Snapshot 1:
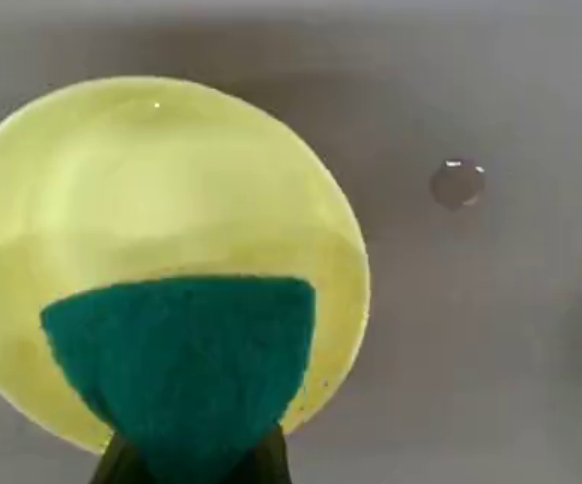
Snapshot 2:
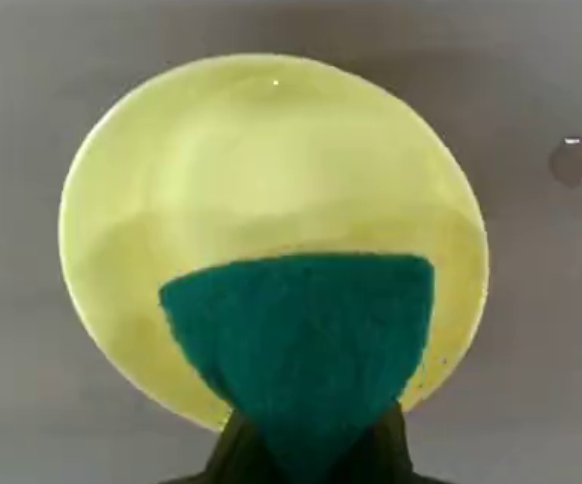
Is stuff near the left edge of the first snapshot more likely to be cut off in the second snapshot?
no
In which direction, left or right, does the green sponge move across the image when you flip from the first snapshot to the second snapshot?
right
